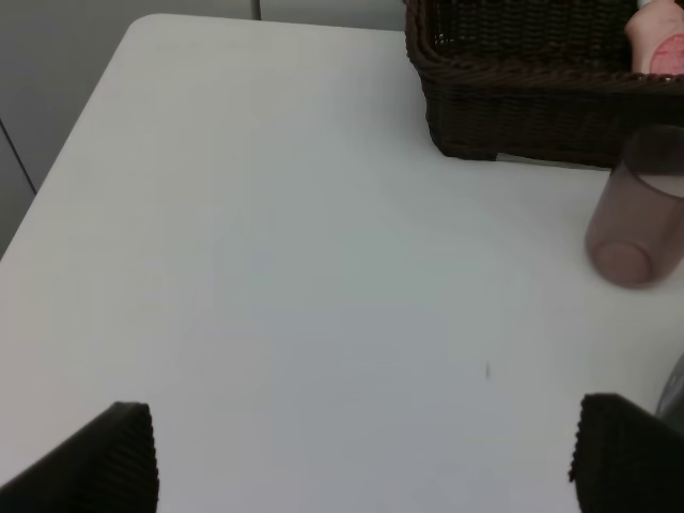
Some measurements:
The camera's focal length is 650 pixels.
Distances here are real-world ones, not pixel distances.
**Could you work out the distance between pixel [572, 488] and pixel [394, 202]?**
~239mm

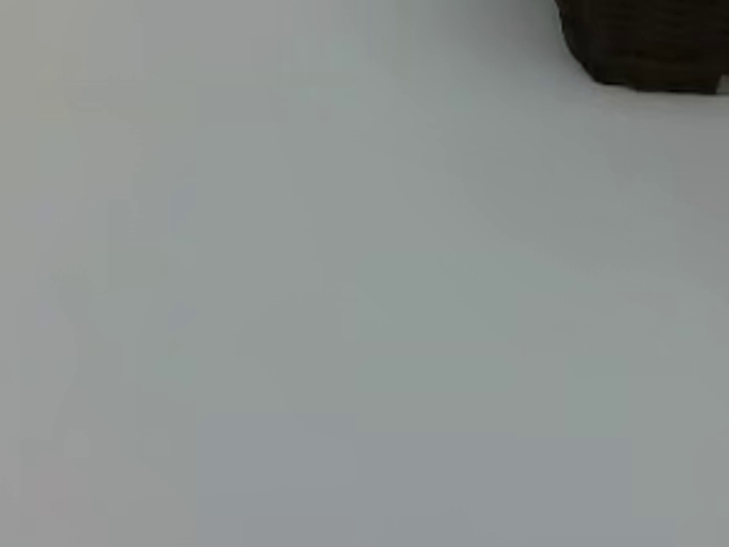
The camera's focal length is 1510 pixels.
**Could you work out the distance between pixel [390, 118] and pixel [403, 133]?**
~8mm

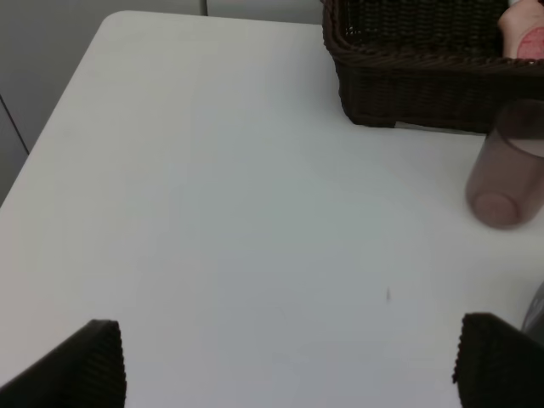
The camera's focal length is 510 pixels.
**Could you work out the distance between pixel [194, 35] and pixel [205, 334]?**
~389mm

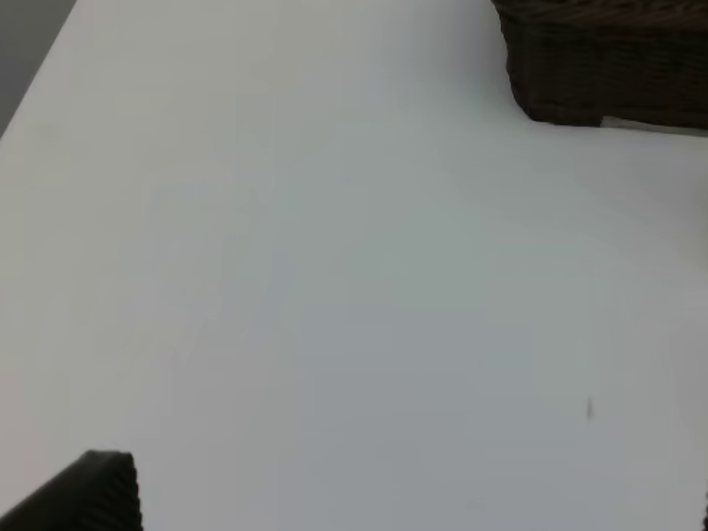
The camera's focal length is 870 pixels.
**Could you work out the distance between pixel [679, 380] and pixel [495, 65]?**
~247mm

